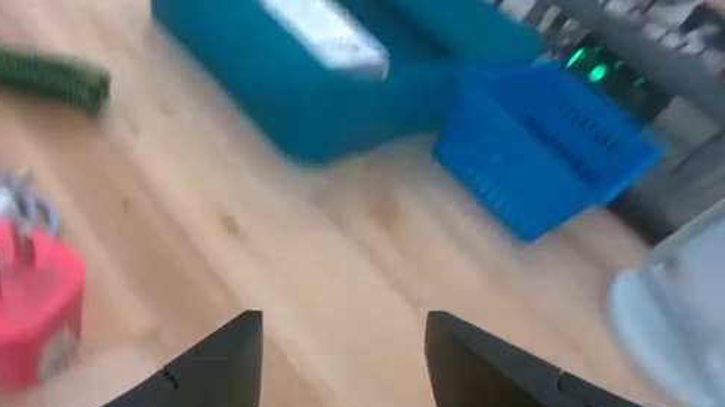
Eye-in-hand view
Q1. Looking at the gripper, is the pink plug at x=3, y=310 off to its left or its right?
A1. My answer: left.

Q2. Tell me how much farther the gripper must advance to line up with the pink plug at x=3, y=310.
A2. 0.8 inches in the pointing direction.

